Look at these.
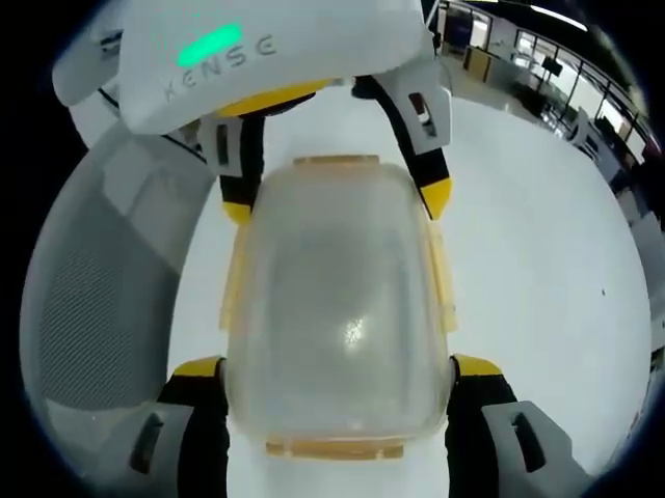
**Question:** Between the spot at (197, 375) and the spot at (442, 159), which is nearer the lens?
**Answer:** the spot at (197, 375)

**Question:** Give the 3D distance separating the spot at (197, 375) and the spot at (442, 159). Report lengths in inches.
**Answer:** 6.4 inches

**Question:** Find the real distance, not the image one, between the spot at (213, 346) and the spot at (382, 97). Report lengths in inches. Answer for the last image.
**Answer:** 8.6 inches

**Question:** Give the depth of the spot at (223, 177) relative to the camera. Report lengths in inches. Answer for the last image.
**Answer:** 4.6 inches

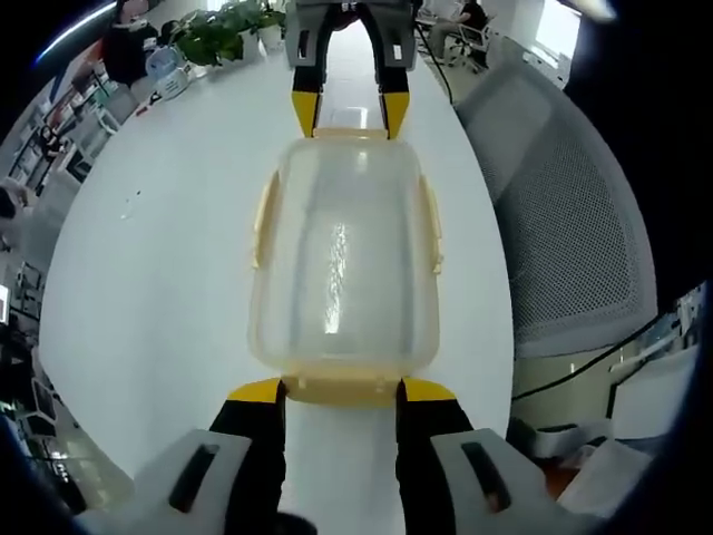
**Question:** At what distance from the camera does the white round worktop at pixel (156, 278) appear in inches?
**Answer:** 9.5 inches

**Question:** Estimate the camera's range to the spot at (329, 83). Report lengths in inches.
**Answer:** 15.2 inches

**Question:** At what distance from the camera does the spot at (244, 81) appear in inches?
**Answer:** 17.0 inches

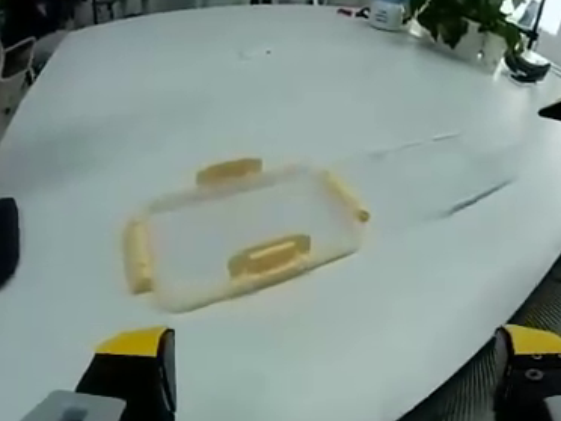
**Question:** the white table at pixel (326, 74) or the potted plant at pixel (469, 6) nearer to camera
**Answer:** the white table

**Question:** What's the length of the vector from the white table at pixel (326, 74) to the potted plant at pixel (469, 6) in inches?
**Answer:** 21.0 inches

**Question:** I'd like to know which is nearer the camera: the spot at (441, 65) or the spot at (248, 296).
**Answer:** the spot at (248, 296)

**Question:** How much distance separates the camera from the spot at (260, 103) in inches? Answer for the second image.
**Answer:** 14.6 inches

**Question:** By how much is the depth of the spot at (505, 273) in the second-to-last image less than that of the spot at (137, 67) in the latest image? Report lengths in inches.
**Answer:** 11.6 inches

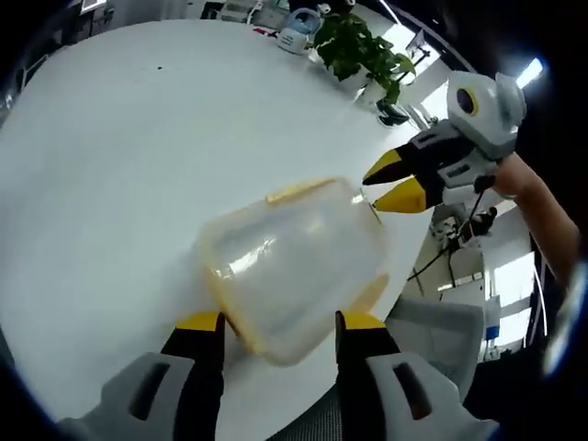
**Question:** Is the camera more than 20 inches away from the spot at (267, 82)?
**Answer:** no

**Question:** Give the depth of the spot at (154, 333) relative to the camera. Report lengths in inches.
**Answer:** 4.7 inches

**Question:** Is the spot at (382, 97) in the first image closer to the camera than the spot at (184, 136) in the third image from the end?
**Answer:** yes

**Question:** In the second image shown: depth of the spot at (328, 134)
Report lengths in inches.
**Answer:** 7.0 inches

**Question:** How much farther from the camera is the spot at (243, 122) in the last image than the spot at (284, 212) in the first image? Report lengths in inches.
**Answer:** 4.5 inches

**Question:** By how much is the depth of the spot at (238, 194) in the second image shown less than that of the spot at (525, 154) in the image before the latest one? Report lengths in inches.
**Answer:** 4.2 inches

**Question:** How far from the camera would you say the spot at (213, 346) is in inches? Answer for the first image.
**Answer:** 6.5 inches

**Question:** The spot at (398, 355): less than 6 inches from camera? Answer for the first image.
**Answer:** yes

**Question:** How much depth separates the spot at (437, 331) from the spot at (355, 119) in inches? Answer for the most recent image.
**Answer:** 10.1 inches

